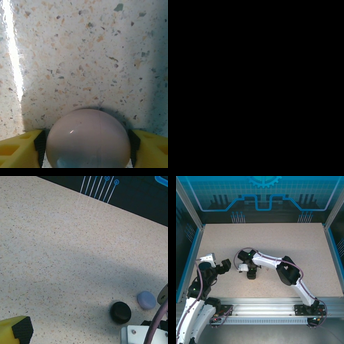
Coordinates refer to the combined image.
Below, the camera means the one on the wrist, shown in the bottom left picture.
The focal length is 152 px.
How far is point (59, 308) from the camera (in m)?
0.306
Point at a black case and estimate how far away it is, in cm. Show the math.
Position in the image: (120, 312)
Edge pixels: (115, 302), (125, 323)
Span in the image = √((125 - 115)² + (323 - 302)²) = 23 px
Real span ≈ 4.8 cm
Depth = focal length · real span / span in the image = 152 · 4.8 / 23 = 31.7 cm
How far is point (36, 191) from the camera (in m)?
0.482
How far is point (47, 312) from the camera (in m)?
0.294
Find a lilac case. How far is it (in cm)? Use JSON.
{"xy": [146, 300], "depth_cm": 37.5}
